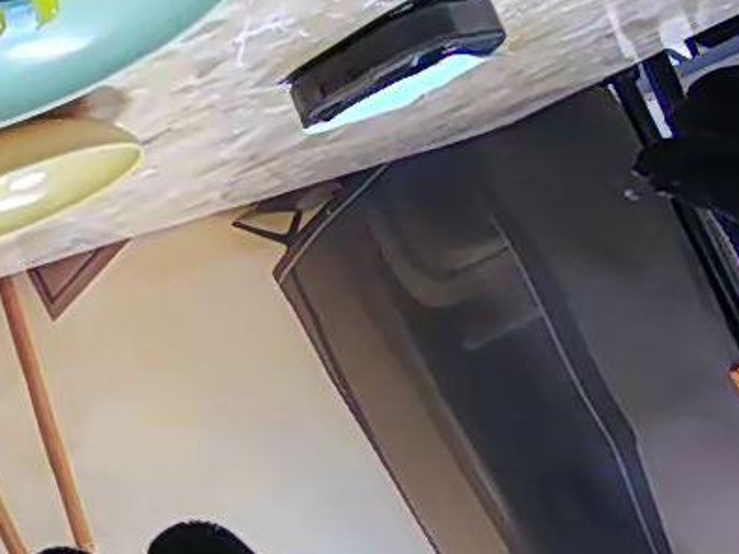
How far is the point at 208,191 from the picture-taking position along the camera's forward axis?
0.652 meters

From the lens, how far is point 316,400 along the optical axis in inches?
30.57

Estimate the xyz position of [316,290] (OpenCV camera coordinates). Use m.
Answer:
(-0.046, 0.011, 0.830)

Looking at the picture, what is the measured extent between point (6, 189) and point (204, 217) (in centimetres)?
43.4

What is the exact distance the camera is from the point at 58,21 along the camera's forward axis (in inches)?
8.61

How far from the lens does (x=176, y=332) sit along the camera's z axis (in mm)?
710

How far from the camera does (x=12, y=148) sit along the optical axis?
0.960 ft

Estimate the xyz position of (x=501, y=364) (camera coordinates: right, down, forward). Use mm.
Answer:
(111, 80, 959)

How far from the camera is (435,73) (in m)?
0.410

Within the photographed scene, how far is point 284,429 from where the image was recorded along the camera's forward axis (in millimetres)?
742

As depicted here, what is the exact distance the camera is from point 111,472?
62.8cm

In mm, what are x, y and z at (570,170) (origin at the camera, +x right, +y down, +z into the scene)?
(181, -100, 1038)

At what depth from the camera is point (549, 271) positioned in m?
1.030

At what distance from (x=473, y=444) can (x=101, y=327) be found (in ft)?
1.170

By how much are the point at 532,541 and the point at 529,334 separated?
0.679 ft

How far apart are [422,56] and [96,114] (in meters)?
0.125
